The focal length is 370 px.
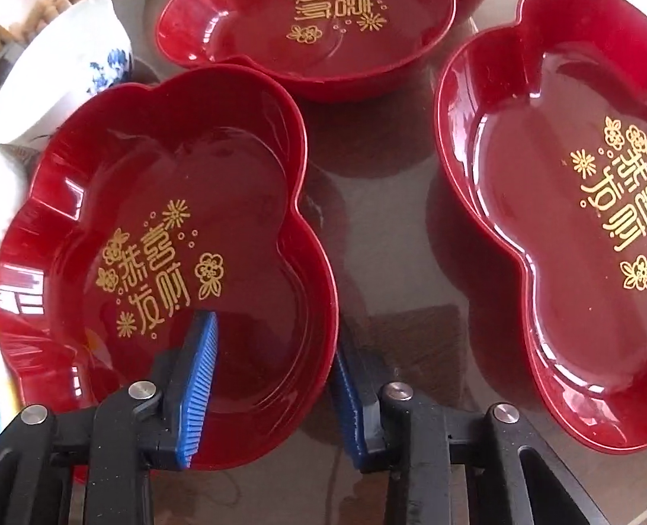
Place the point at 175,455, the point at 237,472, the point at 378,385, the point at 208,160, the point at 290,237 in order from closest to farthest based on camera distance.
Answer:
the point at 175,455
the point at 378,385
the point at 290,237
the point at 237,472
the point at 208,160

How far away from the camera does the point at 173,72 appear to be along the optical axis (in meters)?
0.191

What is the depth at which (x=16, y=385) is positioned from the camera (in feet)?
0.395

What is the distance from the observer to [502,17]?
0.490 ft

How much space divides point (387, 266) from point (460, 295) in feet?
0.100

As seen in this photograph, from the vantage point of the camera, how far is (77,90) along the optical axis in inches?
5.42

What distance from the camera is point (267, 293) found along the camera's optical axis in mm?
138

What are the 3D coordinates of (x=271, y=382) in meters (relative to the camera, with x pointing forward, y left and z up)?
(0.131, 0.018, -0.045)

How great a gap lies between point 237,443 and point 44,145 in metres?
0.186

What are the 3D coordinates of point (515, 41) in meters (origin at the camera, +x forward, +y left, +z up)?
(0.109, -0.079, 0.081)

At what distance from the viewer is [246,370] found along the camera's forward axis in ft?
0.440

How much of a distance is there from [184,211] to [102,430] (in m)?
0.113

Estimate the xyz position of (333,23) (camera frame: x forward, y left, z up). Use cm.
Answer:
(16.2, -1.0, 12.4)

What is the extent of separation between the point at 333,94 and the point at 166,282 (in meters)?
0.106

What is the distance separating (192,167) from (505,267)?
141 millimetres

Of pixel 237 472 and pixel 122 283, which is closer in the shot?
pixel 237 472

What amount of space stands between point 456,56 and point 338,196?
7.4 cm

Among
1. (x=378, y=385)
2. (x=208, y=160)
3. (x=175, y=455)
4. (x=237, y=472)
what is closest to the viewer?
(x=175, y=455)

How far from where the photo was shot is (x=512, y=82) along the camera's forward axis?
123 mm

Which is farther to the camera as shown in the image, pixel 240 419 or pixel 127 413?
pixel 240 419

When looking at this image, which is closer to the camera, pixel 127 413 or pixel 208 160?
pixel 127 413

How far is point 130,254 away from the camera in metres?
0.157

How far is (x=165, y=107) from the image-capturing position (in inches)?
5.61
